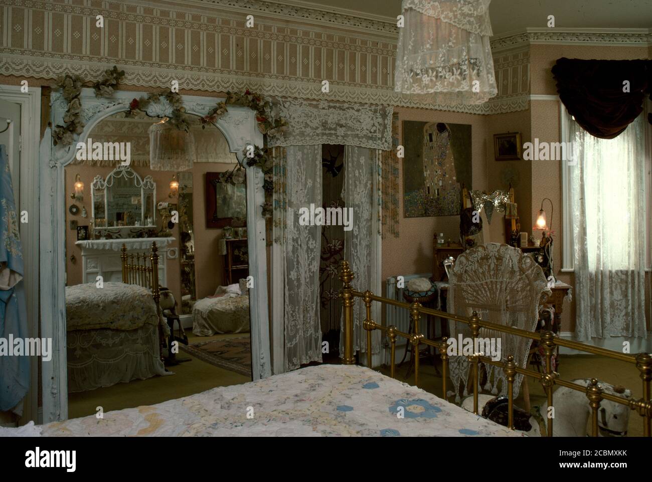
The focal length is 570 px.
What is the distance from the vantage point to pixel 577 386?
2.39m

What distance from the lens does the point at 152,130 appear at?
4582mm

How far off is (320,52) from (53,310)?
3.32 m

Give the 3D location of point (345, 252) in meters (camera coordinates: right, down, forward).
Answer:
(0.19, 0.12, 5.70)

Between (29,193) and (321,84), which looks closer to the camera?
(29,193)

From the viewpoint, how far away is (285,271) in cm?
527

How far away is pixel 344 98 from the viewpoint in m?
5.61

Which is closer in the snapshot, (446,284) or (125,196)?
(125,196)

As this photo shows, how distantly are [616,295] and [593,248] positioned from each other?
0.59 m

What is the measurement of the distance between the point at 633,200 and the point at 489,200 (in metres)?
1.62

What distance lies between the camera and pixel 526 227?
620cm

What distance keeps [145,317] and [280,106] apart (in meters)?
2.20

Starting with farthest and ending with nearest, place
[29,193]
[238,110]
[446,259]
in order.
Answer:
[446,259] → [238,110] → [29,193]

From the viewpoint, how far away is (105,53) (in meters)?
4.50

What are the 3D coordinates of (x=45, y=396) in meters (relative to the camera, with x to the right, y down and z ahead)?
(-2.10, 1.16, 4.23)

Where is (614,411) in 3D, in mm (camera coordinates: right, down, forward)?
(1702, 1004, 3338)

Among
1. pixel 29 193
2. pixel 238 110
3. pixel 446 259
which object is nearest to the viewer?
pixel 29 193

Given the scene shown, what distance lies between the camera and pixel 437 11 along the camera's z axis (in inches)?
105

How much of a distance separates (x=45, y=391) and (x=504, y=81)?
5.45 m

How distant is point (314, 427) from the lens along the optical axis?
7.63 ft

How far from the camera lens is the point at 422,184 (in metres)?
6.15

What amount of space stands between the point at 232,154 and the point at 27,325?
2.11m
